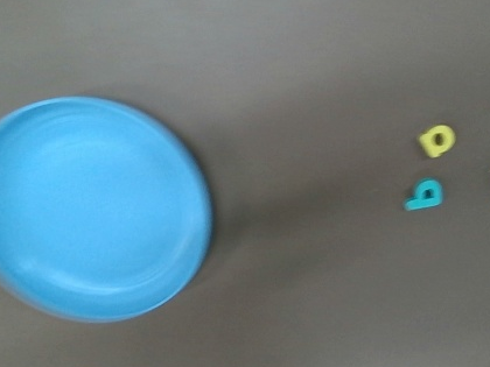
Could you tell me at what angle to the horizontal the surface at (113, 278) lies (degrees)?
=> 11°
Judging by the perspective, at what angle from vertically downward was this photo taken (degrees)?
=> 15°
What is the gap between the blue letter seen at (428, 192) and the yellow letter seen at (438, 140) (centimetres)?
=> 1.9 cm
